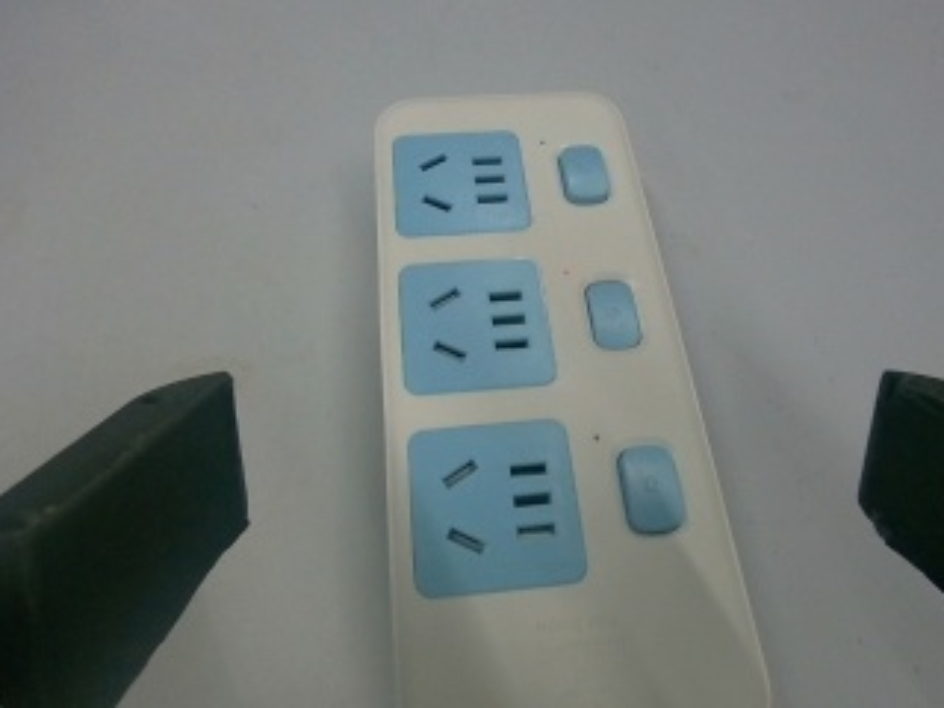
**Which side of the photo is the blue switch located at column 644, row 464 on, left or right?**
Right

**Which half of the photo would a careless crop have to discard to lose the blue switch, left or right?**
Right

**Moving your eyes downward from the top of the picture, which do you hit first: the blue switch or the power strip?**
The blue switch

